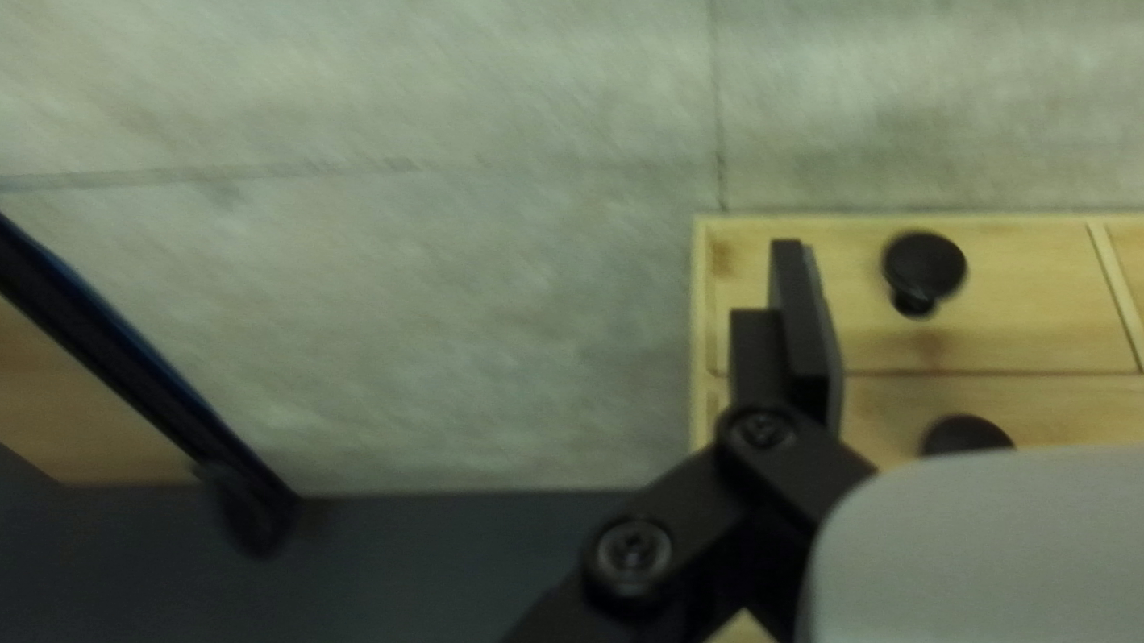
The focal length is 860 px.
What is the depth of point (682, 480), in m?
0.105
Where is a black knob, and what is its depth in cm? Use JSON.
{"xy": [923, 264], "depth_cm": 31.7}
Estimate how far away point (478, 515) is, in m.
0.591
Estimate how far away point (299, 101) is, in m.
0.317
